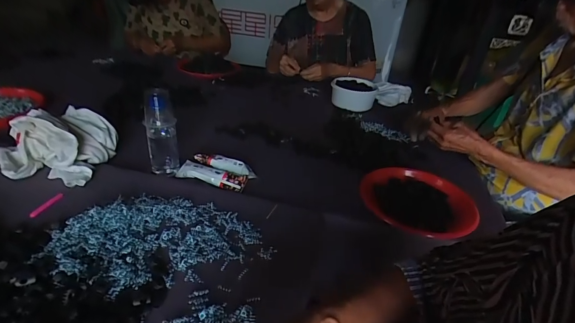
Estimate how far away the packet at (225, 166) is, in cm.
73.6
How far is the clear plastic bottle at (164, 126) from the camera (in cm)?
68.8
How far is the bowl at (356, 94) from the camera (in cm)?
113.0
